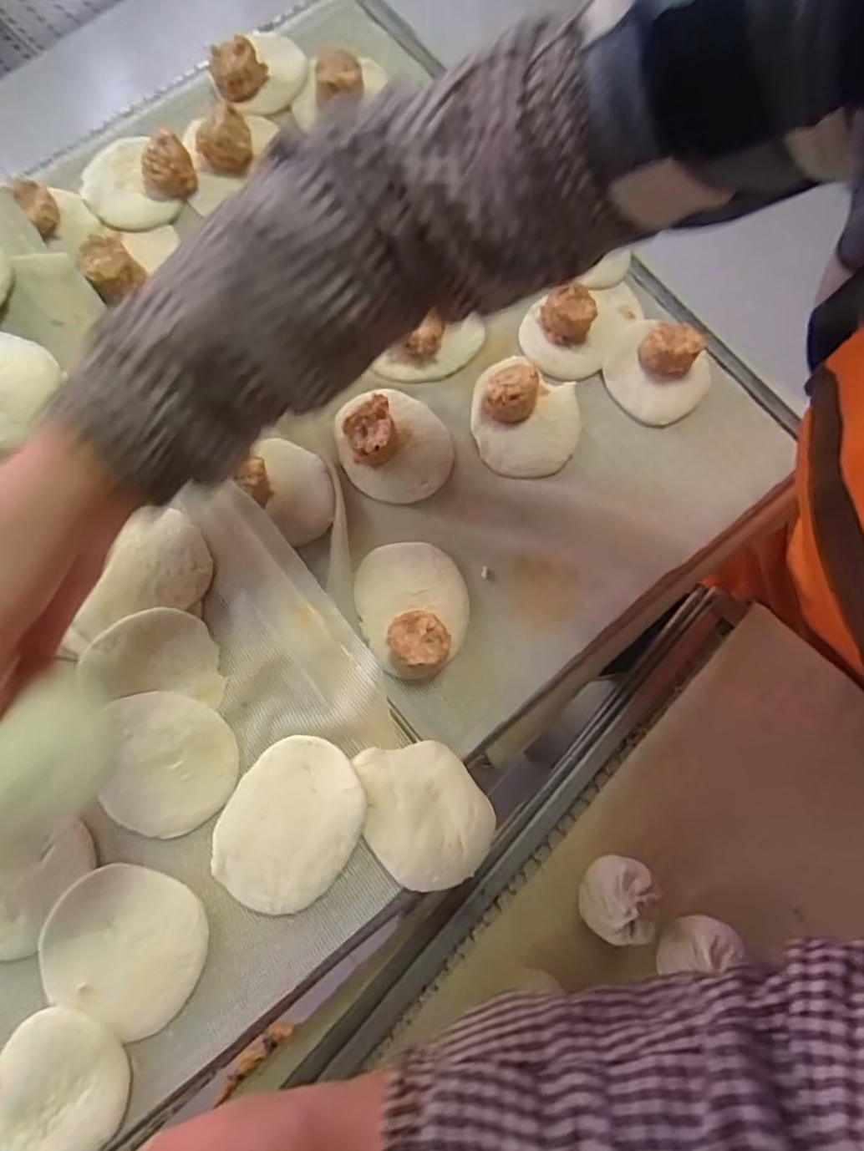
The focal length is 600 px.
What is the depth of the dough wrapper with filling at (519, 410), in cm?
45.4
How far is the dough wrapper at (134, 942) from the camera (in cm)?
34.1
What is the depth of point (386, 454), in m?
0.429
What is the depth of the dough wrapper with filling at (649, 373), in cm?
46.2
